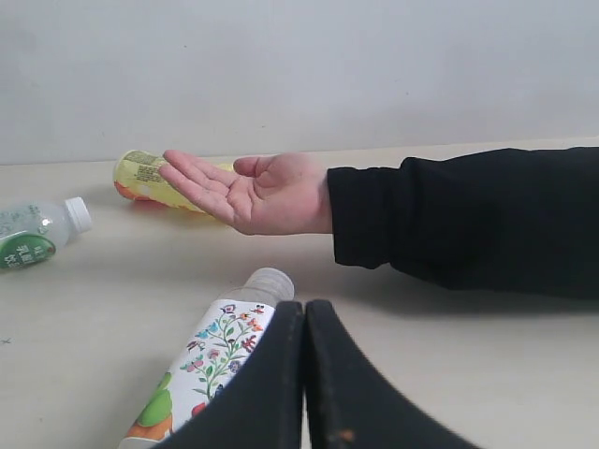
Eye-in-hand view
Q: In the camera's view, should the gripper head left or right to get from the printed label at (x=23, y=250) to the palm at (x=275, y=195)?
A: right
Q: Turning the picture 90 degrees clockwise into portrait, which half would hold the printed label at (x=23, y=250), the top or bottom?
A: top
Q: After an up-down flip of the picture, where would the palm at (x=275, y=195) sit relative to the bottle at (x=36, y=229): left or right?
A: right
